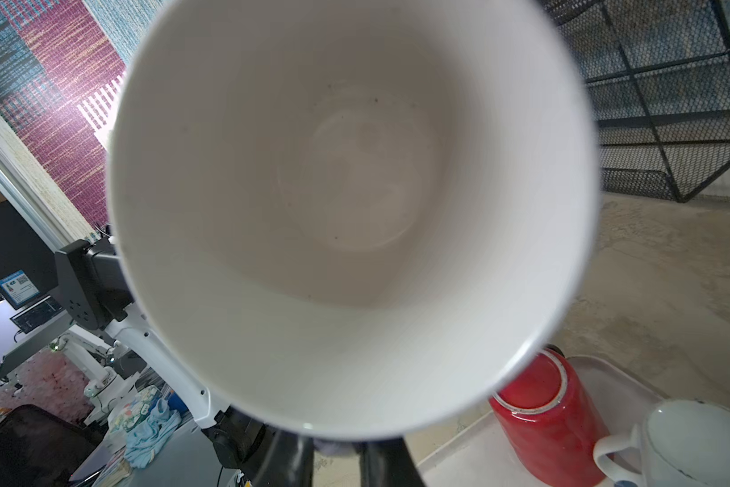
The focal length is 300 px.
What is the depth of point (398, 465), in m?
0.062
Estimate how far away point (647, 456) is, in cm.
20.1
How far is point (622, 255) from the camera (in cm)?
45.4
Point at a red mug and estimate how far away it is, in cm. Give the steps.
Location: (548, 417)
Endpoints: (514, 448), (593, 404)
Size in pixels = sqrt((593 - 514)^2 + (448 - 404)^2) = 90 px
True size: about 8.2 cm
Depth = focal length * true size / size in pixels = 300 * 8.2 / 90 = 27.3 cm
